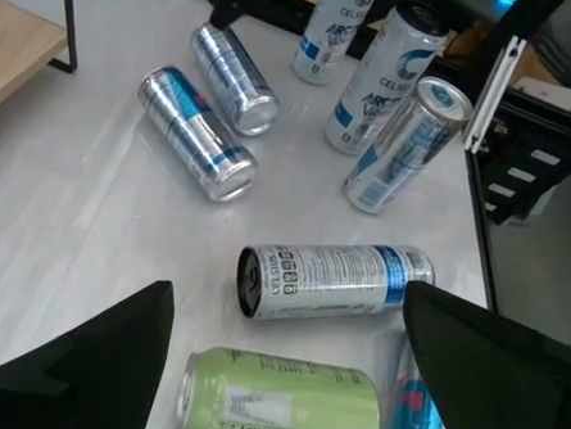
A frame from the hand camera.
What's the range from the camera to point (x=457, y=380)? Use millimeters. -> 86
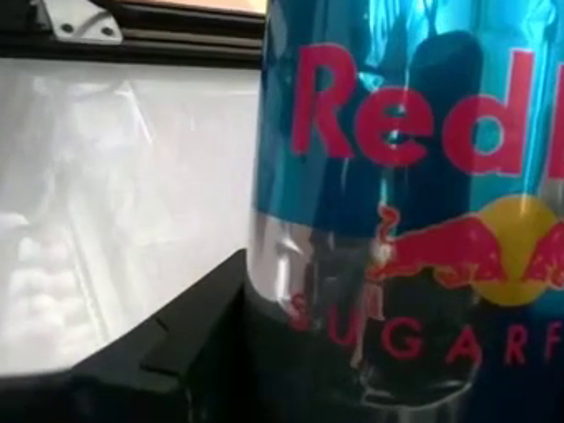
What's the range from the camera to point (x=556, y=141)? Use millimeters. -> 64
